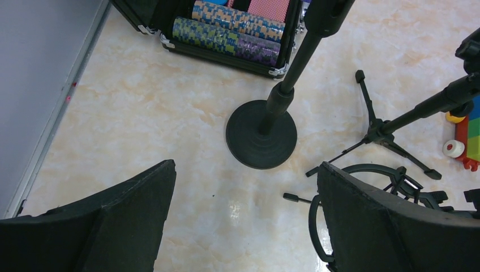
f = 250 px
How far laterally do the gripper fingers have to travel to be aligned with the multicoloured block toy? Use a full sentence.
Lining my fingers up with the multicoloured block toy takes a sideways move of 0.343 metres to the right.
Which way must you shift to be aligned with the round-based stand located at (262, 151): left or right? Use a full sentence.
To center on the round-based stand, the arm must translate right.
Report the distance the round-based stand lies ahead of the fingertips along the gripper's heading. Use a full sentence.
Depth-wise, along the approach, the round-based stand lies in front of the fingers by 0.134 metres.
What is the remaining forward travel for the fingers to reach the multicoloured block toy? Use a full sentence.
The approach depth from the fingertips to the multicoloured block toy is about 0.150 metres.
